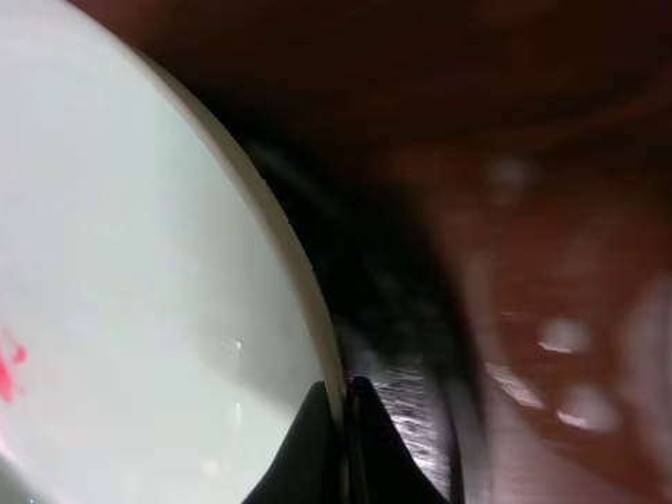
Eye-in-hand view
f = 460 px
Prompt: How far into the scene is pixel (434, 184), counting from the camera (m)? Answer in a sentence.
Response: Relative to the camera, pixel (434, 184) sits at a depth of 0.186 m.

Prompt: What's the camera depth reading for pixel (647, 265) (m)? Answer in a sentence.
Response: Seen from the camera, pixel (647, 265) lies at a depth of 0.164 m.

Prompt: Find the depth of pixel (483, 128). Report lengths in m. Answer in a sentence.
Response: Pixel (483, 128) lies at roughly 0.179 m from the camera.

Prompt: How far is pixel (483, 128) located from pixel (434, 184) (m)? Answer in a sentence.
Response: The distance of pixel (483, 128) from pixel (434, 184) is about 0.028 m.

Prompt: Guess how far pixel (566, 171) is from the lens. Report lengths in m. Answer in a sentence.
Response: The depth of pixel (566, 171) is 0.171 m.

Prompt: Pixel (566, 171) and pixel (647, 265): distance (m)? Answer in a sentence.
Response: The distance separating pixel (566, 171) and pixel (647, 265) is roughly 0.044 m.

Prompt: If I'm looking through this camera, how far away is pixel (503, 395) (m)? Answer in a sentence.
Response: In this image, the depth of pixel (503, 395) is roughly 0.182 m.

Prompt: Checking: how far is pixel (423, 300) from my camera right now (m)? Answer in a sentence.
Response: The range from the camera to pixel (423, 300) is 0.190 m.

